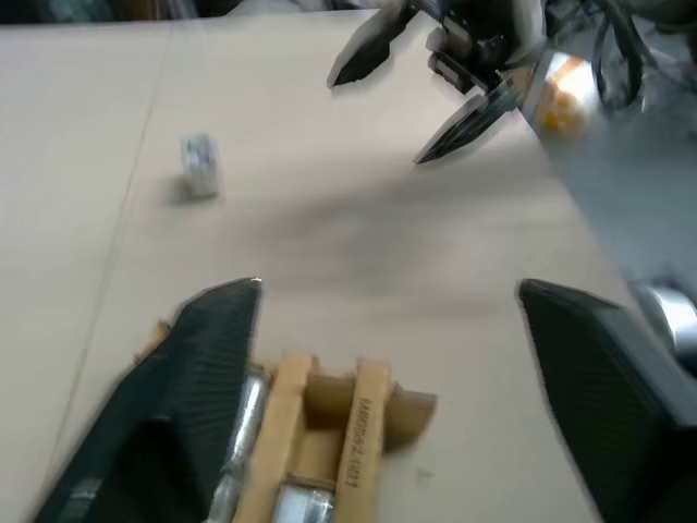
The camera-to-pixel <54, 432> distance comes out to 250 mm.
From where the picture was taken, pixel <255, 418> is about 215 mm away.
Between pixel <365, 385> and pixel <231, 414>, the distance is 159 mm.
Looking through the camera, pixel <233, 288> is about 95 mm away.
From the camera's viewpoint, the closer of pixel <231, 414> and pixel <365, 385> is pixel <231, 414>.
